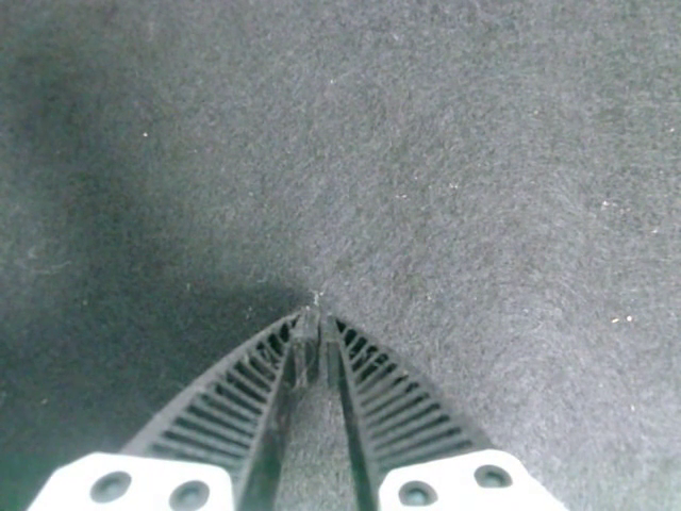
camera-nearest of the point at (128, 459) and the point at (374, 109): the point at (128, 459)
the point at (477, 249) distance from viewpoint: 0.139 meters
less depth (the point at (428, 82) vs the point at (229, 447)): the point at (229, 447)
the point at (396, 103) distance from viewpoint: 0.144 meters
distance from camera to the point at (384, 53): 0.146 meters
